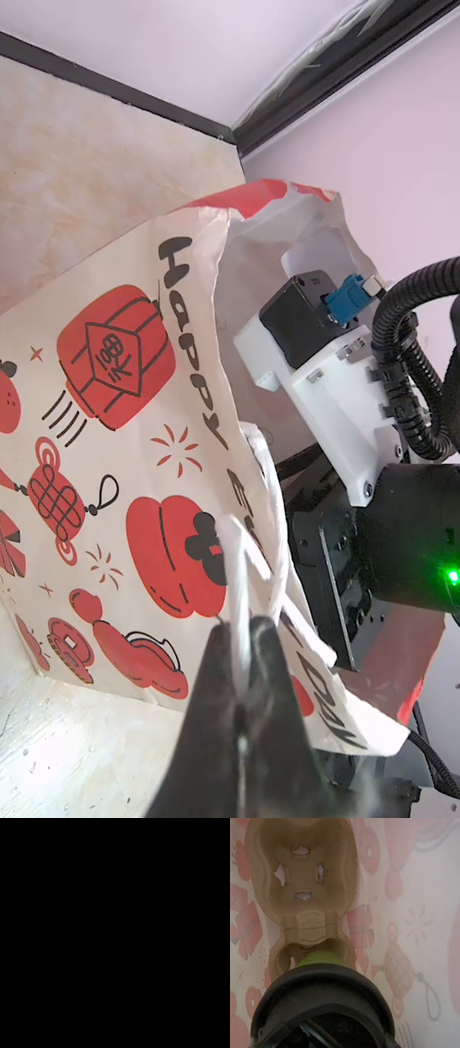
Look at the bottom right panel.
Question: If the end effector wanted to touch the carrier at <302, 876>, how should it shift along each of its own axes? Use cm.
Answer: left by 1.9 cm / up by 7.7 cm / forward by 10.3 cm

